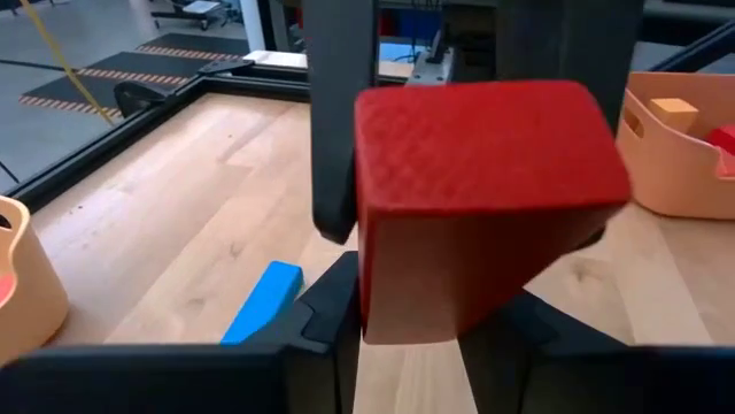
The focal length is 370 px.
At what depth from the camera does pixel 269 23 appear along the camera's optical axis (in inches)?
92.94

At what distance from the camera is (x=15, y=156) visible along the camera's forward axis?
2.11m

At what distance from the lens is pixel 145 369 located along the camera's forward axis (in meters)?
0.03

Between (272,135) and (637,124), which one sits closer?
(637,124)

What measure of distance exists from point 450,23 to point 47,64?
4.05 m

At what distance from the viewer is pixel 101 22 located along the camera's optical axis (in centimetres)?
398.4

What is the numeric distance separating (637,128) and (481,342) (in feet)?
1.12

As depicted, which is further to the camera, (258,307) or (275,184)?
(275,184)

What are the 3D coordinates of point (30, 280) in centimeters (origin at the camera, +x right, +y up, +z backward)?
(-19.3, -3.9, -20.9)

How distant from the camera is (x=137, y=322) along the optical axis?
0.810 feet

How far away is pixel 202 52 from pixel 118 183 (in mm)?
3388

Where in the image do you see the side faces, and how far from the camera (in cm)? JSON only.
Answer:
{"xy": [373, 289], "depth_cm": 6.1}

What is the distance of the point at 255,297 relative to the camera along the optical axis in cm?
24.5

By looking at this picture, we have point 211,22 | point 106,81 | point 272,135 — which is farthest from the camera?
point 211,22

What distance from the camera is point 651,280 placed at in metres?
0.27

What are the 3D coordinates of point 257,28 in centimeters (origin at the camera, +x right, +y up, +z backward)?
(-71.8, 116.2, -235.1)

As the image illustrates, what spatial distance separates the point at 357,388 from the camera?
0.21m

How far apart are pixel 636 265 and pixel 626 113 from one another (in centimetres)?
14.5
